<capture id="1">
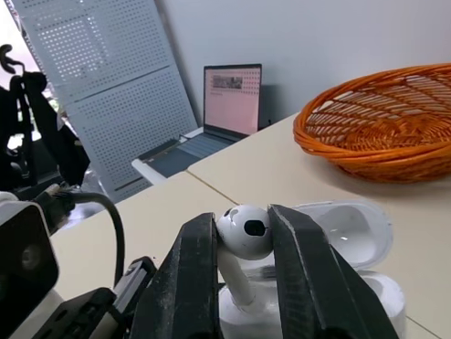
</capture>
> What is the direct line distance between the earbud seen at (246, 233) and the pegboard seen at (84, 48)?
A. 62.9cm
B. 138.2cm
B.
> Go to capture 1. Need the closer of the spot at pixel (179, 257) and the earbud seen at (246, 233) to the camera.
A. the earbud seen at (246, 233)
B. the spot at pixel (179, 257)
B.
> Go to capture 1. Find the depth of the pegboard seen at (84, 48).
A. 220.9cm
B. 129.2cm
B.
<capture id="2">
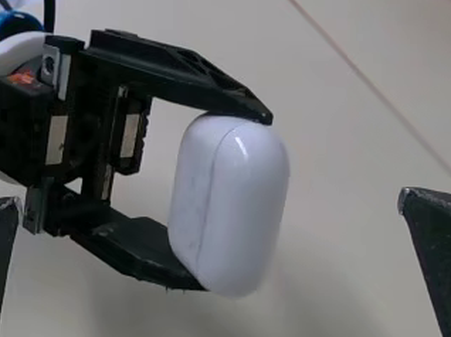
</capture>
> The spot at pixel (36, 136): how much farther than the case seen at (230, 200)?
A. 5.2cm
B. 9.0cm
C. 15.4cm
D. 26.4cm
A.
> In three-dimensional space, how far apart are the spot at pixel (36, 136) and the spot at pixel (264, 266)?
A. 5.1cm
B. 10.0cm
B.
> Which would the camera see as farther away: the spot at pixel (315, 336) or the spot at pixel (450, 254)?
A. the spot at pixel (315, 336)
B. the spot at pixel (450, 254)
A.
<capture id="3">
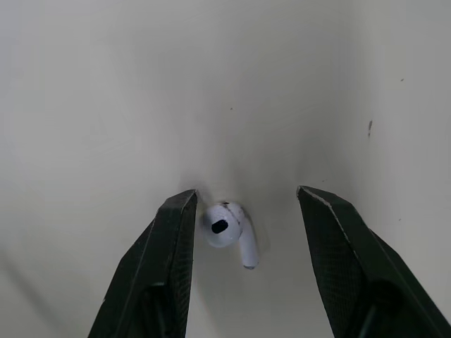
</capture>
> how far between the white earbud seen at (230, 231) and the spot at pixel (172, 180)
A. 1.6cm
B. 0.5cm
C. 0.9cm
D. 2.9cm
D.
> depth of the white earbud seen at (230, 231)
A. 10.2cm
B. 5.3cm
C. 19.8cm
A.
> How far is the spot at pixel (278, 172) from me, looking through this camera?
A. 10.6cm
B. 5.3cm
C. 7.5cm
A.
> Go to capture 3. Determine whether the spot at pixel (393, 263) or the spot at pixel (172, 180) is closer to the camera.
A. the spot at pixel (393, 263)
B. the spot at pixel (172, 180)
A.
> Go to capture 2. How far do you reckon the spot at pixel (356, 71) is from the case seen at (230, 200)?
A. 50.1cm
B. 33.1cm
B.
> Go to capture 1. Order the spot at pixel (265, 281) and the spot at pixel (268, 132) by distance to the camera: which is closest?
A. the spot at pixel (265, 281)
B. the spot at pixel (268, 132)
A.
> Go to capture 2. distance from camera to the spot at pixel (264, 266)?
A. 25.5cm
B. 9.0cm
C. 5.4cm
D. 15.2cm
D.
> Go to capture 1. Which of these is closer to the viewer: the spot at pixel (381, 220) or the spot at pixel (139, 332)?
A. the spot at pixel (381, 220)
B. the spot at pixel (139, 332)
B.
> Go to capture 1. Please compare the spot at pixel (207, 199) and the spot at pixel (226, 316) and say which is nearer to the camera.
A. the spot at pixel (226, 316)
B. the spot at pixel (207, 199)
A.
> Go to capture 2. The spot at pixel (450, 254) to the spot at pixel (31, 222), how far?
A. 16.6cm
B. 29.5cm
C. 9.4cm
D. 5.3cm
A.
